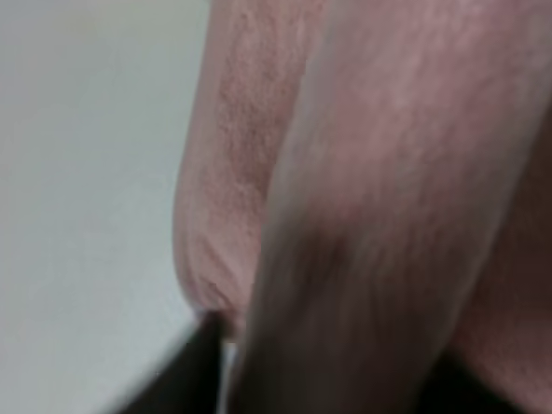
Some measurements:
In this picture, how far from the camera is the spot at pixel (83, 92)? 178 mm
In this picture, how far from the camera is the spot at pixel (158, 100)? 171 mm
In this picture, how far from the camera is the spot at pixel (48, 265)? 191 mm
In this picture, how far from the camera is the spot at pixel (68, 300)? 191 mm
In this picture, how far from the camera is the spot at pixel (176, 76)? 168 mm
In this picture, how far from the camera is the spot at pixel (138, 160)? 175 mm
